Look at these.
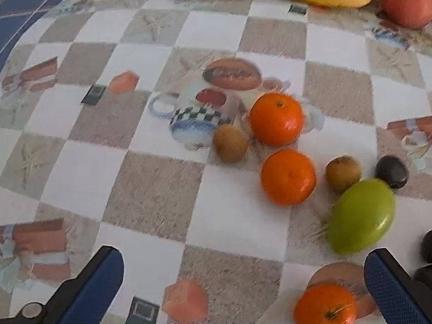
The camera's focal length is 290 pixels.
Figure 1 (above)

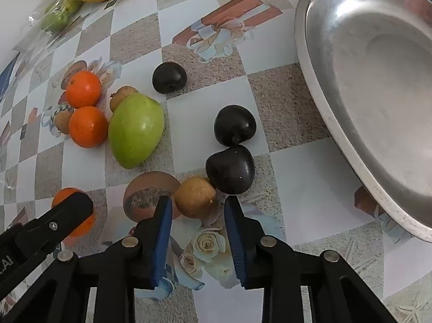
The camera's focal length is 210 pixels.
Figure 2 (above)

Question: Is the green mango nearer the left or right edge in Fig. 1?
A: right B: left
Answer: A

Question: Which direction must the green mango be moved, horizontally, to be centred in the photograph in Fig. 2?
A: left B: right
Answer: B

